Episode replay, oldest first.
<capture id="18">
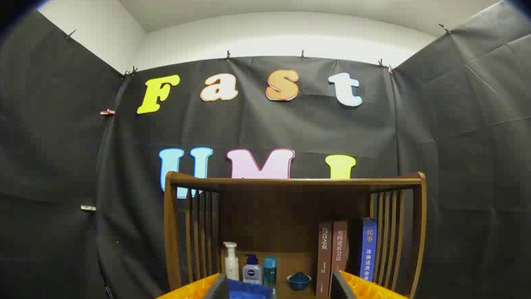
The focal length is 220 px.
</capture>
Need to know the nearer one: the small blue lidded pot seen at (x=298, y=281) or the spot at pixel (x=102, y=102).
The small blue lidded pot seen at (x=298, y=281)
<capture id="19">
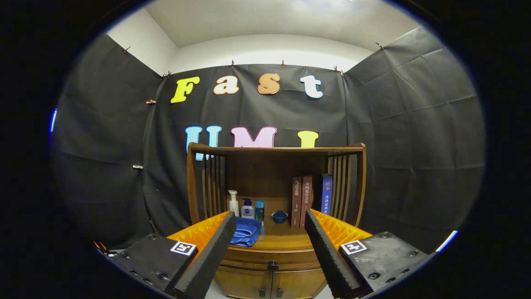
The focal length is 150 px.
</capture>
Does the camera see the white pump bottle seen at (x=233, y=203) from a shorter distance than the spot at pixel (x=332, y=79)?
Yes
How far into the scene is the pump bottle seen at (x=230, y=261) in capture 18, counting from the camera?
574 millimeters
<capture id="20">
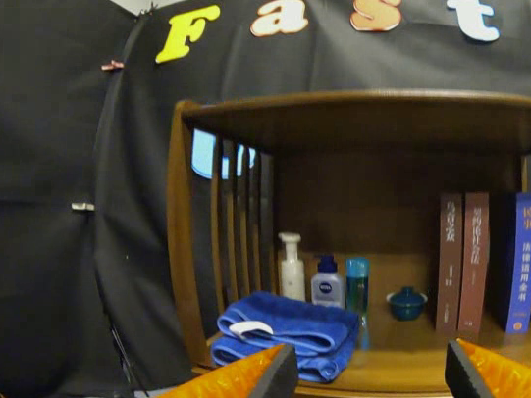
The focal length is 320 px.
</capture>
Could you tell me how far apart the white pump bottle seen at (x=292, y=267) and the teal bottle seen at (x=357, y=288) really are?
121 millimeters
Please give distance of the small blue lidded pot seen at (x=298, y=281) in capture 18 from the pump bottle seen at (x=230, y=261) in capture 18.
215 millimeters
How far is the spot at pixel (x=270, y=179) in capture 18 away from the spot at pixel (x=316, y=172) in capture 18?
713 millimeters
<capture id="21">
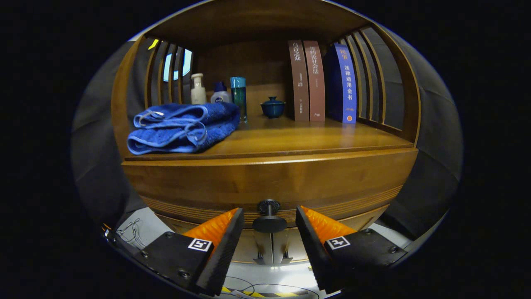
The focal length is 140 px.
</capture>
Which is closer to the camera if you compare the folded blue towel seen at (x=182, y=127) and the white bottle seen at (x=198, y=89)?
The folded blue towel
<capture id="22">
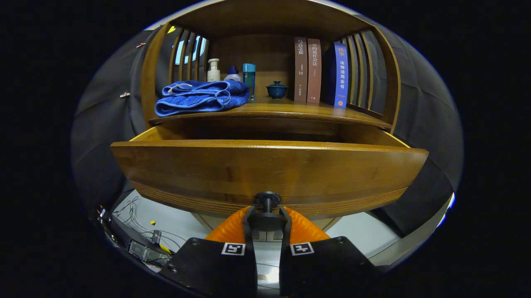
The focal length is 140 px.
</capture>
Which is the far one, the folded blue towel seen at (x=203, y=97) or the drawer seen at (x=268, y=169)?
The folded blue towel
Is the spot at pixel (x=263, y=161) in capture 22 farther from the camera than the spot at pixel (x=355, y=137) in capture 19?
No
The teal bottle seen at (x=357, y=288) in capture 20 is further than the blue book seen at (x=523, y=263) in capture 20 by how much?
154 millimeters
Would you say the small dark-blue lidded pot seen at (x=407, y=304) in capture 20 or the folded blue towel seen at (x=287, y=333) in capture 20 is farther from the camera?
The small dark-blue lidded pot
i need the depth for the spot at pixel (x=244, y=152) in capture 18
1161 millimeters
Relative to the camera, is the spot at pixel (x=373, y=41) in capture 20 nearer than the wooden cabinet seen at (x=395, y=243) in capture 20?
No
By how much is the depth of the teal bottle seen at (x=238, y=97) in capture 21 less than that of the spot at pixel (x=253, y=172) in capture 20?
312 millimeters
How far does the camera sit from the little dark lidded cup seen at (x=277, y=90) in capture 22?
379 millimeters
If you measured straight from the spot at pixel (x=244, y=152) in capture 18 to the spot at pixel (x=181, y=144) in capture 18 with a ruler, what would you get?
368 millimeters
